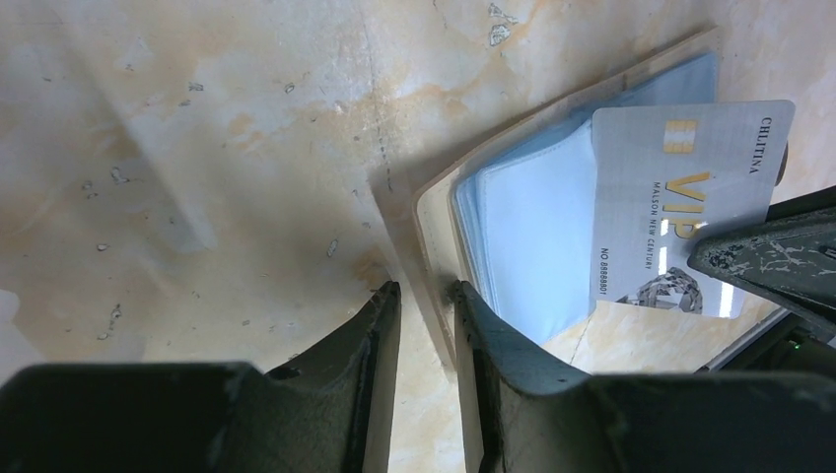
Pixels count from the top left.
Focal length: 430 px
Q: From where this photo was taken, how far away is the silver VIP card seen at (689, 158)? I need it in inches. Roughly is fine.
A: 5 inches.
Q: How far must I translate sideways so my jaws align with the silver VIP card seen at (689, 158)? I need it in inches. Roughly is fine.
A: Right by 3 inches.
